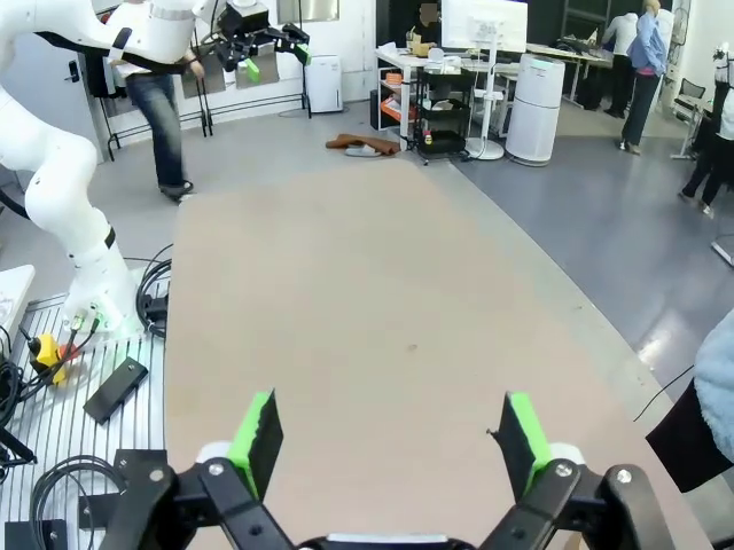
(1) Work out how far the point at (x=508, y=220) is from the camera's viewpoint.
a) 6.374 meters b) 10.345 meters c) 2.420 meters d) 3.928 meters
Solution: c)
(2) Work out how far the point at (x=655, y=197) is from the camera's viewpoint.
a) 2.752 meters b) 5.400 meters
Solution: a)
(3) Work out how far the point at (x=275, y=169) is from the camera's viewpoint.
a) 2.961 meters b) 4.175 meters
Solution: a)
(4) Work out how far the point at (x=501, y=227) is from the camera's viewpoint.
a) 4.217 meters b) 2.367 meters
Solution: b)
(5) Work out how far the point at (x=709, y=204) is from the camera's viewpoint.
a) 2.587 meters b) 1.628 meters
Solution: a)
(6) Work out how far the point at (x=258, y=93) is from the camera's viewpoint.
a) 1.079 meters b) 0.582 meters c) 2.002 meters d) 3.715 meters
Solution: d)
